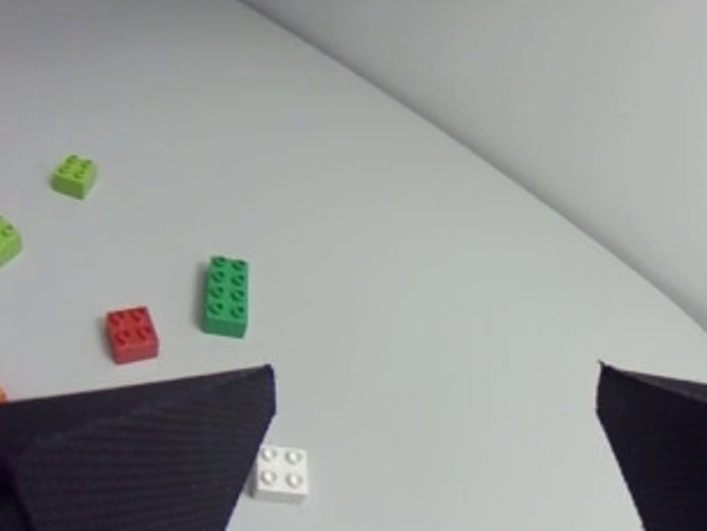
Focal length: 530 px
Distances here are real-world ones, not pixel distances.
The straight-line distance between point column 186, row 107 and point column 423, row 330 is 37.4 cm.
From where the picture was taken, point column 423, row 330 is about 46.6 cm away.
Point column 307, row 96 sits 71.5 cm from the camera.
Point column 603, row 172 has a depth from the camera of 69.6 cm.
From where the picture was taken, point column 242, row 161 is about 55.1 cm away.
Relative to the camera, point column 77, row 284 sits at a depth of 36.4 cm.
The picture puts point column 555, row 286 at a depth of 59.5 cm.
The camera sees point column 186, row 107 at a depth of 58.3 cm.
